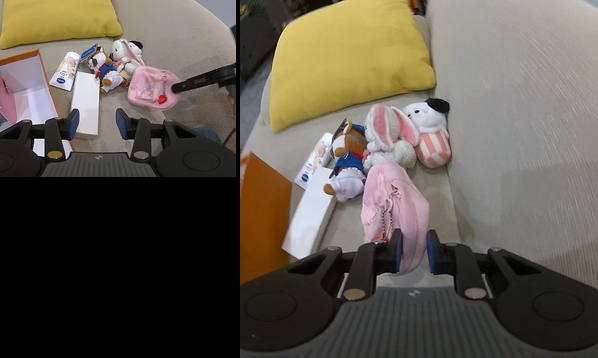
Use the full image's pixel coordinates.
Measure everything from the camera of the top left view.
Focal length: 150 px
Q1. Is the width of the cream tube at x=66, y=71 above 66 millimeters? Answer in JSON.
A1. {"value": false}

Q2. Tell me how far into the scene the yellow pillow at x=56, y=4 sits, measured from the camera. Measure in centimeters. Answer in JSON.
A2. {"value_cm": 43.2}

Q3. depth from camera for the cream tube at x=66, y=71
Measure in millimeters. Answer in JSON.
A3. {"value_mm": 368}

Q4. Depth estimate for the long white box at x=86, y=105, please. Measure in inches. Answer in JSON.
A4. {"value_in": 12.1}

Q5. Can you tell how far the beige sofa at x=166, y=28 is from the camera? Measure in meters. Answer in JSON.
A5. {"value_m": 0.392}

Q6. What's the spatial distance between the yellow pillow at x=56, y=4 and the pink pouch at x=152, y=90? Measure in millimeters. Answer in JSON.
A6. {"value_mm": 393}

